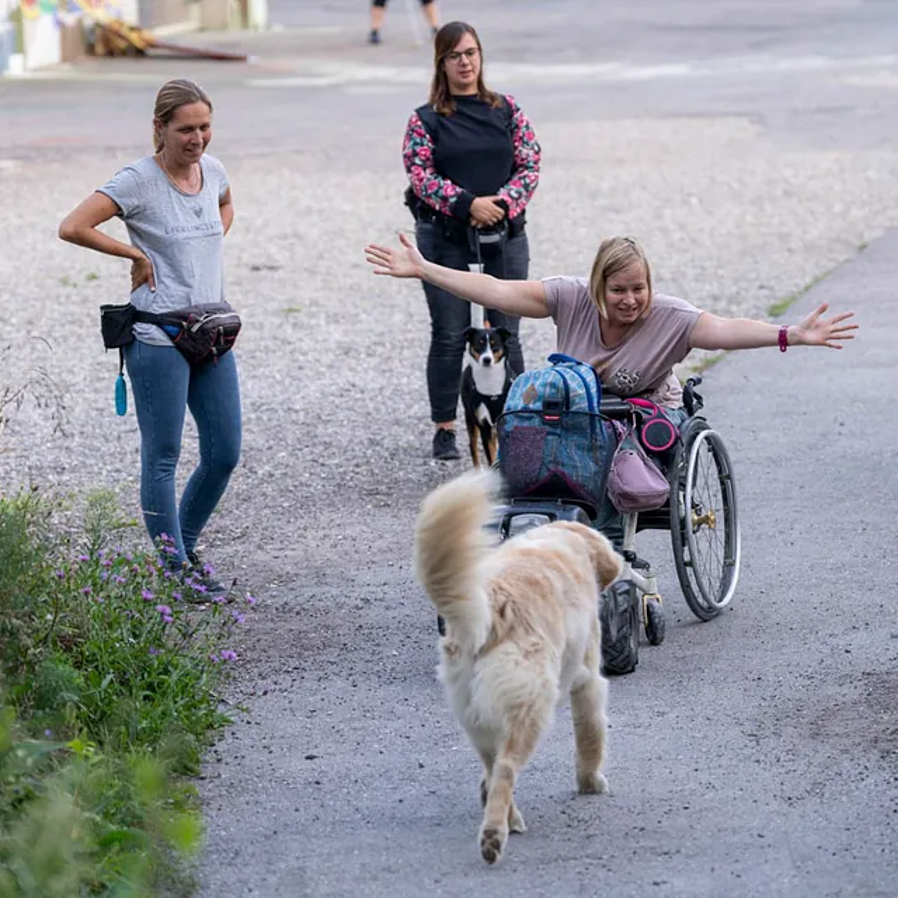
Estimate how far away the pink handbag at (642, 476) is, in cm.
1170.7
